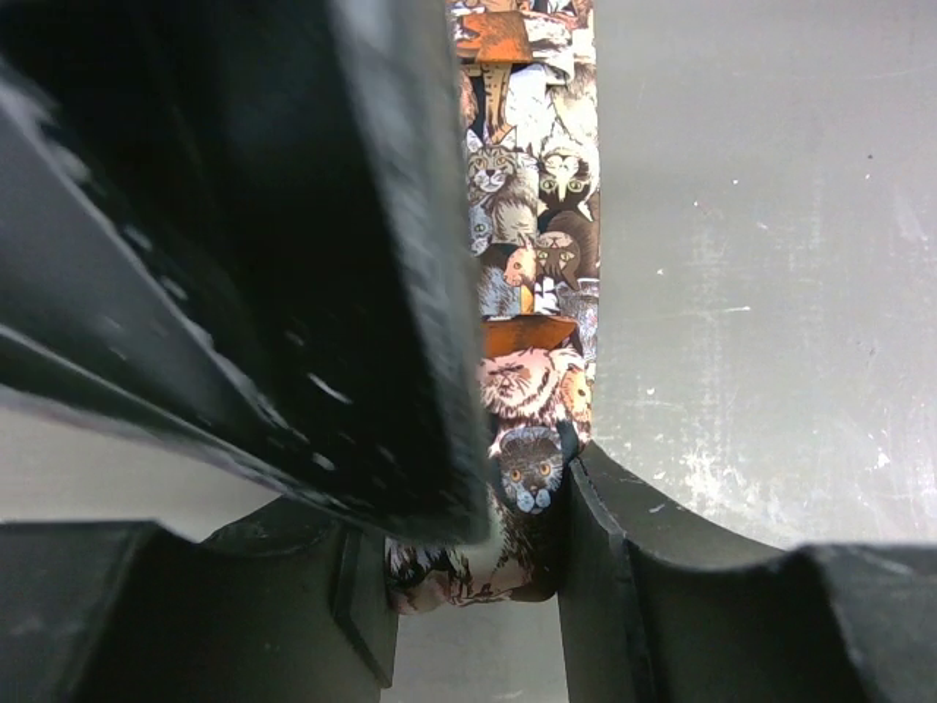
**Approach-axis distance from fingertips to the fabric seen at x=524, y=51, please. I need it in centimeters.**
4.3

